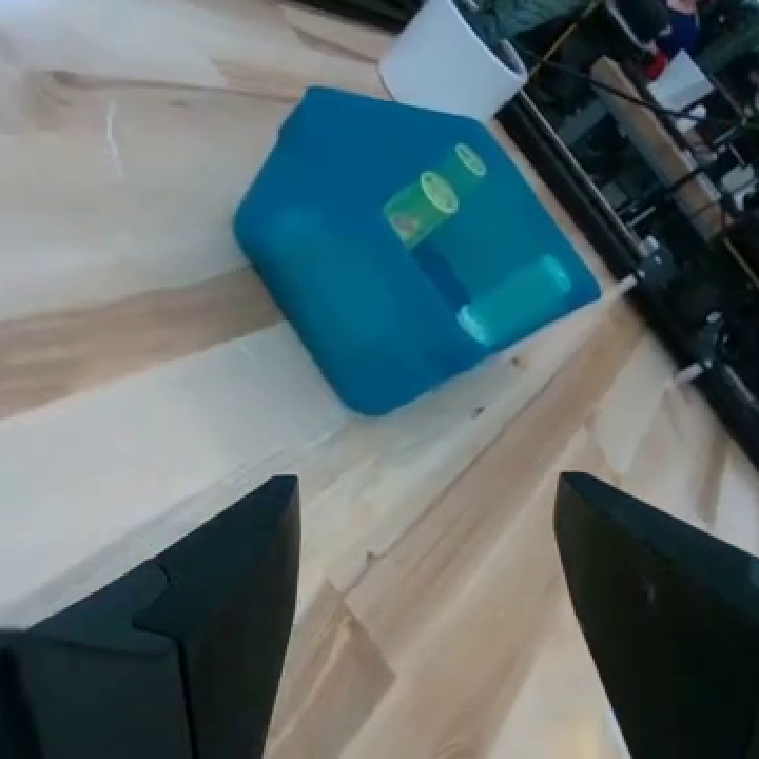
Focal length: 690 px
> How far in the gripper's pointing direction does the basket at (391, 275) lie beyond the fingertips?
Roughly 153mm.
